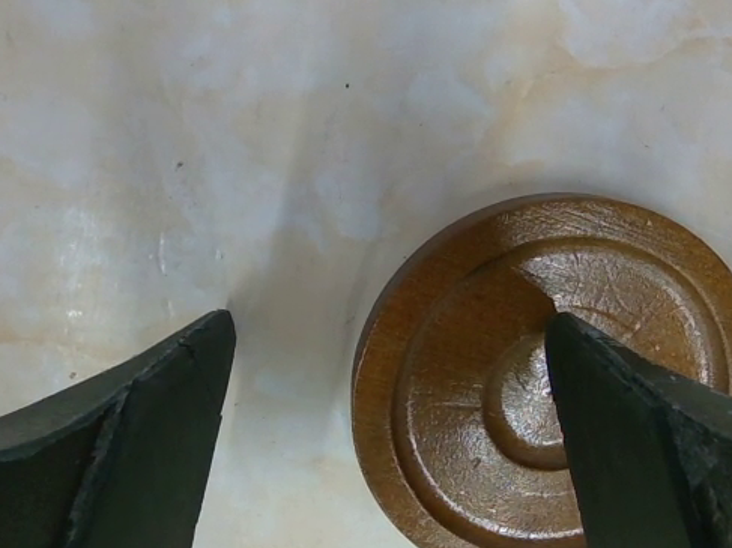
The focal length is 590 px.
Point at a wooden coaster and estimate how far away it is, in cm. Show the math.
Position in the image: (457, 436)
Edges: (396, 525), (681, 227)
Apparent span = √((681 − 396)² + (525 − 227)²) = 412 px
True span ≈ 10.8 cm
Depth = focal length × true span / apparent span = 590 × 10.8 / 412 = 15.5 cm
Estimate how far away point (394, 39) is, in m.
0.141
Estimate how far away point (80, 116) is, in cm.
14.0
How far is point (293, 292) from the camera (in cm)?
15.2
